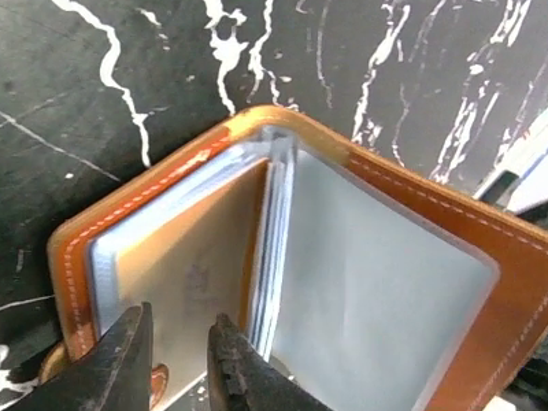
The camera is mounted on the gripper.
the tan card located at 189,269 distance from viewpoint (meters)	0.161
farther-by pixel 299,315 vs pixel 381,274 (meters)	0.027
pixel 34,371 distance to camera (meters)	0.146
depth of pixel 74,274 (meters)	0.129
